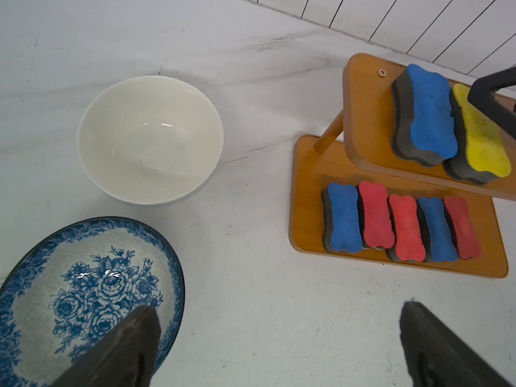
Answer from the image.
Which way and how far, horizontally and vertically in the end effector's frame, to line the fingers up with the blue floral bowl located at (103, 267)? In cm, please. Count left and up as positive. (+14.4, -9.3)
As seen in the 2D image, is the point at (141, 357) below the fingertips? yes
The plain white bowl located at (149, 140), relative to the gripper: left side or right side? left
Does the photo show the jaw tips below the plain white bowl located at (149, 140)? yes
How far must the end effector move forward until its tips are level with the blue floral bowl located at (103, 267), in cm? 10.6
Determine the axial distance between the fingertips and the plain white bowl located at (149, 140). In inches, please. 8.1
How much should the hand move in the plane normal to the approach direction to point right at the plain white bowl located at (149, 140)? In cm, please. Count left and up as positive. (+13.0, -2.4)
